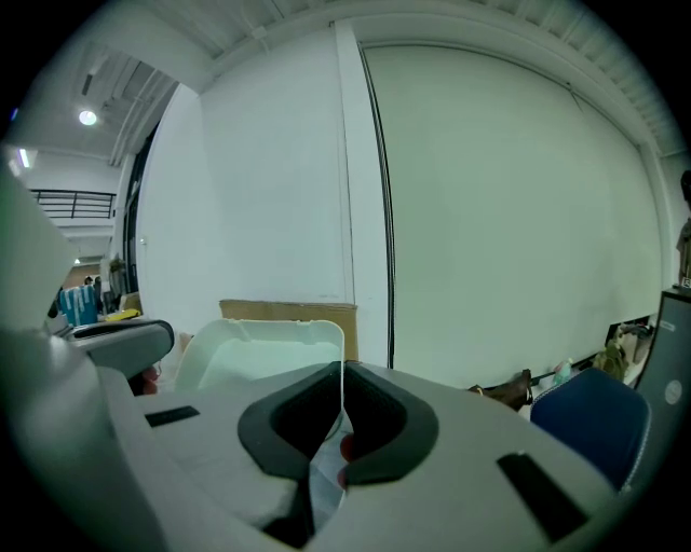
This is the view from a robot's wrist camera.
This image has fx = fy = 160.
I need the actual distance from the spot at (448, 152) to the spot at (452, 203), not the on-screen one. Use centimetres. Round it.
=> 25
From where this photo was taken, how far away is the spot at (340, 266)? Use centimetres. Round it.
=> 49
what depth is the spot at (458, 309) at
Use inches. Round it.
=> 23
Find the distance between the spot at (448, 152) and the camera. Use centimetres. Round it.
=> 54
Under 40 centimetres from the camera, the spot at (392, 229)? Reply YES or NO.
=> NO.
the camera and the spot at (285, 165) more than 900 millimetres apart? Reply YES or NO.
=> NO.
